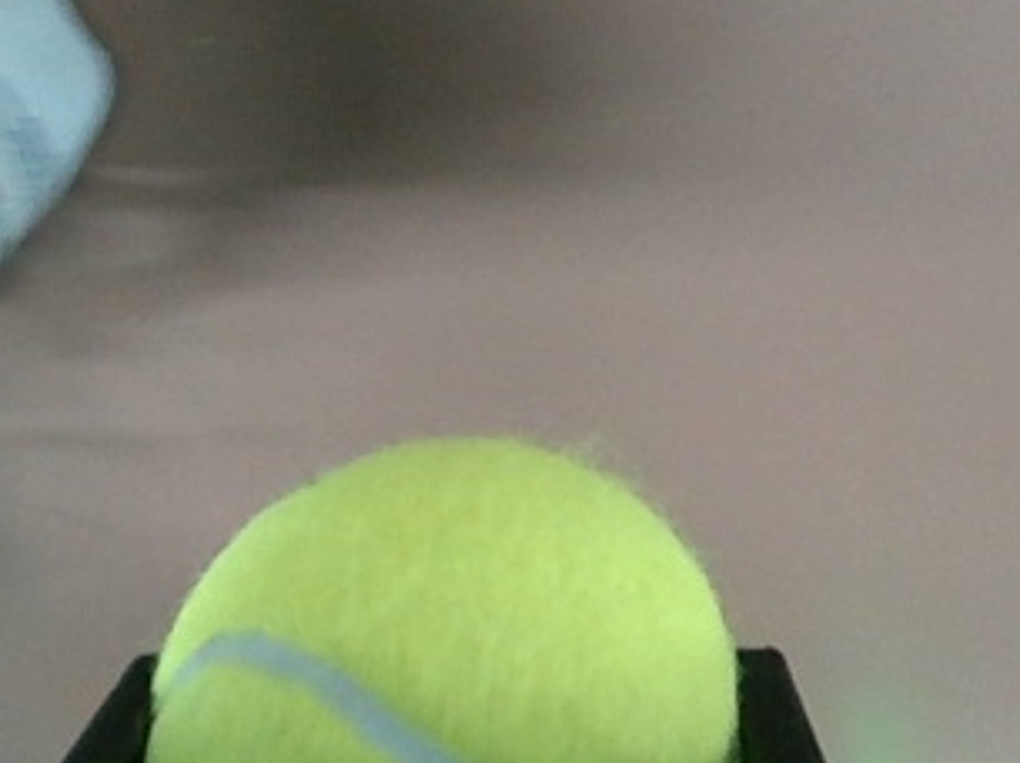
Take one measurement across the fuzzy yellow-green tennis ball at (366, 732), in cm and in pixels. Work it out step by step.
Actual span ≈ 5.8 cm
Opposite edges: (152, 732), (734, 732)
Span in pixels = 734 − 152 = 582 px
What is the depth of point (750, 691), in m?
0.140
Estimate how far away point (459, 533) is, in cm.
12.9
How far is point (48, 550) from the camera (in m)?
0.527
